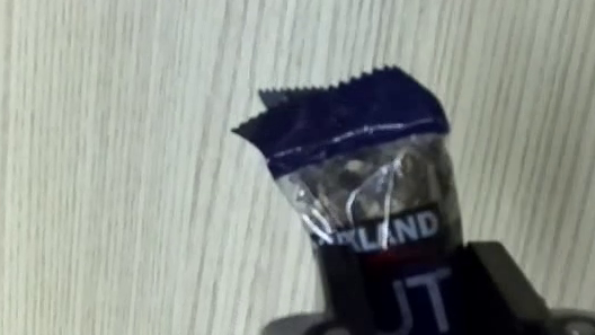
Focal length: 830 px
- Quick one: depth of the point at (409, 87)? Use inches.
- 6.6in
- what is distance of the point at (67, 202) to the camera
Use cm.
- 30.1cm
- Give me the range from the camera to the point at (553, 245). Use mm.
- 248mm
